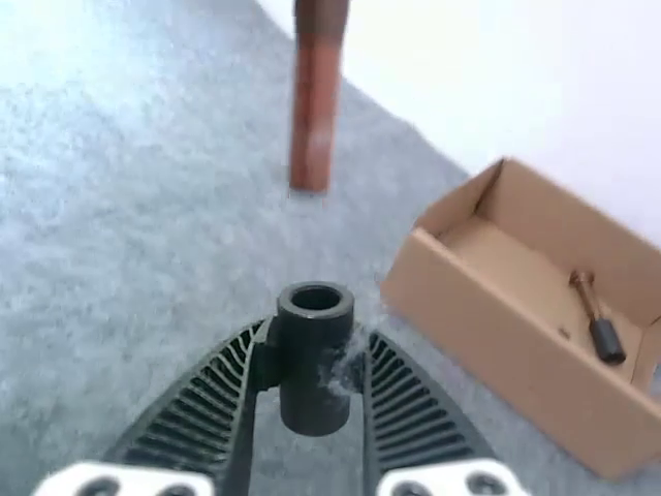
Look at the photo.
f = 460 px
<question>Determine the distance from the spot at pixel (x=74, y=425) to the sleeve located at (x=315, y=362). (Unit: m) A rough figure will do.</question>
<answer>0.17 metres</answer>
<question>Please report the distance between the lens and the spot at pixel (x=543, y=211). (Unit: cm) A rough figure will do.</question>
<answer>42 centimetres</answer>
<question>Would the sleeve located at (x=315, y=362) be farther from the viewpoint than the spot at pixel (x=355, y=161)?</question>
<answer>nope</answer>
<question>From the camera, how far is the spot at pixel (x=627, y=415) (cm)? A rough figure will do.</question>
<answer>26 centimetres</answer>
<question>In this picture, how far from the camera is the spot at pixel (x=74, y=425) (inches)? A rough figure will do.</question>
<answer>9 inches</answer>
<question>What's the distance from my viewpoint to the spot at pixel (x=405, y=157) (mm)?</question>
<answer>501 millimetres</answer>
